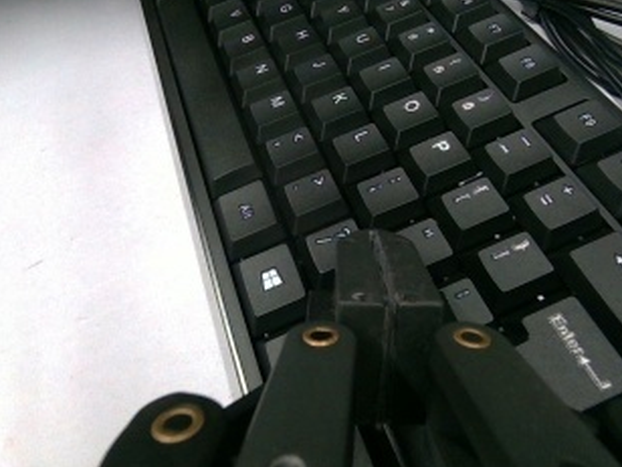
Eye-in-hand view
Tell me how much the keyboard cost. Can't tell from the photo.
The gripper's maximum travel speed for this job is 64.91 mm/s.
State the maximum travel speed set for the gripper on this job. The maximum travel speed is 64.91 mm/s.
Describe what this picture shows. A black gripper is positioned over a black computer keyboard that lies on a white surface, with some black cable in the top right corner.
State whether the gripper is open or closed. Closed.
Is the distance from the camera to the keys @ (x=425, y=172) smaller than the distance from the camera to the point at (x=602, y=65)? Answer in JSON. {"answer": true}
